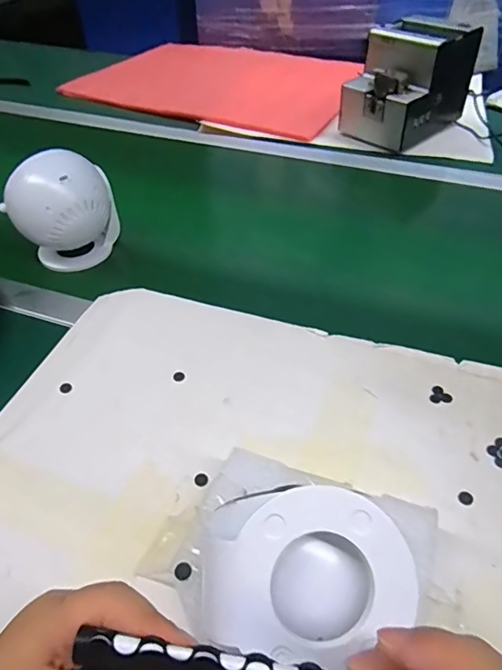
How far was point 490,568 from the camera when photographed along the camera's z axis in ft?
1.097

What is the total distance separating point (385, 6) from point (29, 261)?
3.263ft

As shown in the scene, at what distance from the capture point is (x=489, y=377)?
1.454 ft

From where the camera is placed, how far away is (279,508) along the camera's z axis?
22.9 centimetres

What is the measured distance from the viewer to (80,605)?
0.638 feet

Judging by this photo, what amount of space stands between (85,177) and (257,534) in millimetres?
434

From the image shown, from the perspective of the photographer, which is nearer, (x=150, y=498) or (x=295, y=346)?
(x=150, y=498)

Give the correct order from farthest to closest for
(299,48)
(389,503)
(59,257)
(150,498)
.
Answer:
(299,48), (59,257), (150,498), (389,503)

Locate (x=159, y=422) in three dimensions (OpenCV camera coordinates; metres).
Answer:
(-0.079, 0.075, 0.426)

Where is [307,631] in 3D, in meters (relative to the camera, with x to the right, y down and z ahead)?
(0.026, 0.135, 0.225)

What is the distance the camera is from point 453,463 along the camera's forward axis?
0.392 m

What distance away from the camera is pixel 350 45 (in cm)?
109.4

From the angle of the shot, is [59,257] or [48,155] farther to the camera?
[59,257]

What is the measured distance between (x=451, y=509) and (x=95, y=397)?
30.7 cm

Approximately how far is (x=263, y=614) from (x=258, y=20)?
122.0cm

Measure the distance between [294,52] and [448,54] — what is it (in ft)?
1.651

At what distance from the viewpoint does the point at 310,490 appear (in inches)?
9.13

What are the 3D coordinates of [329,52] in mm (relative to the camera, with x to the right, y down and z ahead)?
(176, -634, 1112)

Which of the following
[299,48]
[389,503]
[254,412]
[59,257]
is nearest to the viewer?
[389,503]

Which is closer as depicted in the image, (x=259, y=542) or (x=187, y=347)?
(x=259, y=542)

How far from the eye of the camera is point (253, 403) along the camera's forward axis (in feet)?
1.435

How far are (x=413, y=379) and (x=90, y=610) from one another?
0.338 metres

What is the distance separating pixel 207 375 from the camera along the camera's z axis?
46.0cm
